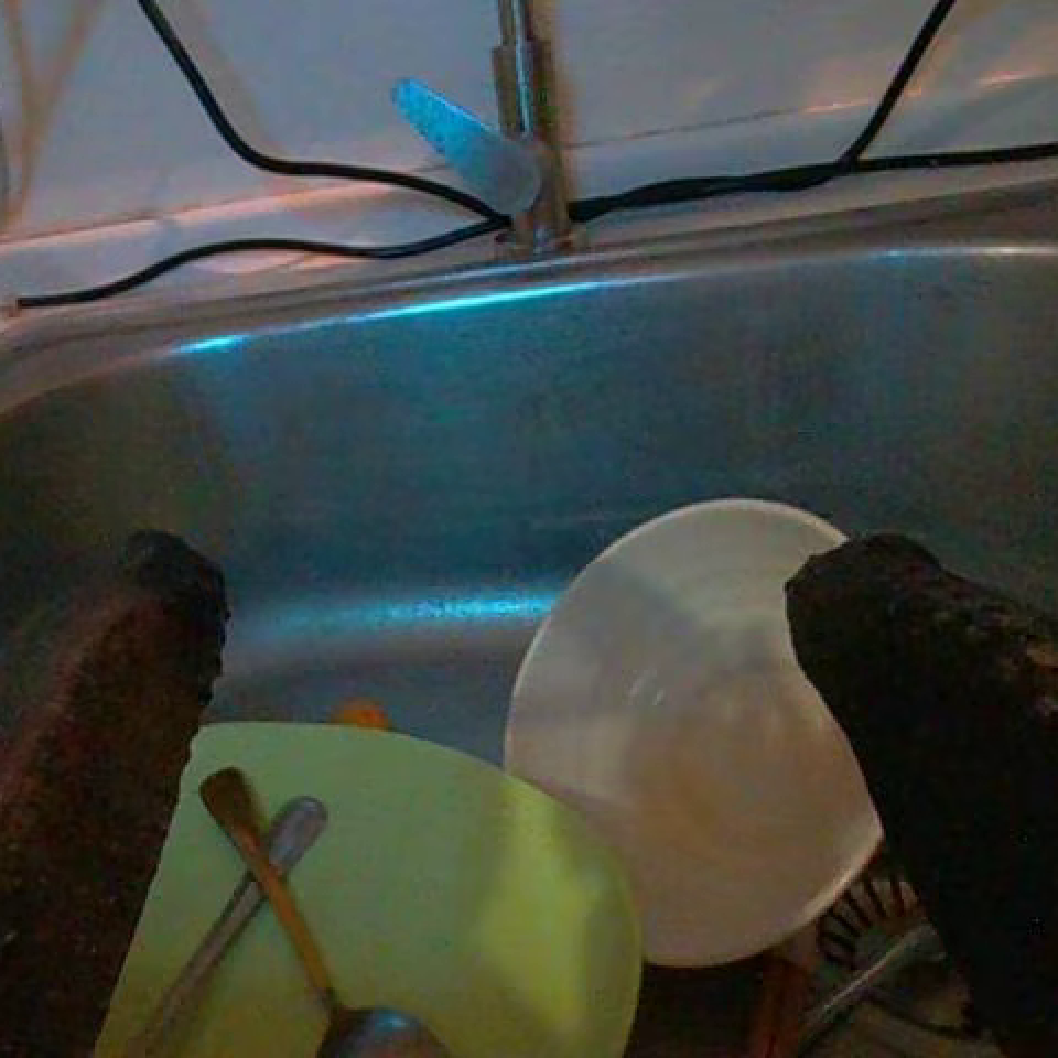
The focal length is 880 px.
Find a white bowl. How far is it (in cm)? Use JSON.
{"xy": [691, 726], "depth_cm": 32.9}
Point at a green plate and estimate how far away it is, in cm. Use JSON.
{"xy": [422, 904], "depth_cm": 30.6}
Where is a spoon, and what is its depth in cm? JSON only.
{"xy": [298, 933], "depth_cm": 30.4}
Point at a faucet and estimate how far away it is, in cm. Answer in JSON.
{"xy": [512, 111], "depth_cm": 38.5}
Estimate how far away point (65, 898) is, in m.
0.065
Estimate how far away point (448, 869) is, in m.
0.316
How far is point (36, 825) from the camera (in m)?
0.062
